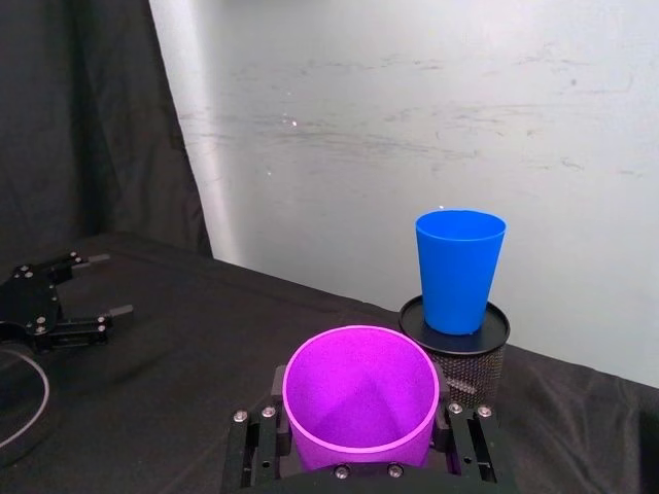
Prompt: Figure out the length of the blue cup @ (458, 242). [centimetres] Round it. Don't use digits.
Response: Ten centimetres

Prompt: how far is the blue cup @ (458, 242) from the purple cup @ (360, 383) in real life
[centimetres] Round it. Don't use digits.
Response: Fourteen centimetres

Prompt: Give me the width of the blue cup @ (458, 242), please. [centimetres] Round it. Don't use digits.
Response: Five centimetres

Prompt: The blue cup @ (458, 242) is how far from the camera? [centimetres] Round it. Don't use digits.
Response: Twenty-seven centimetres

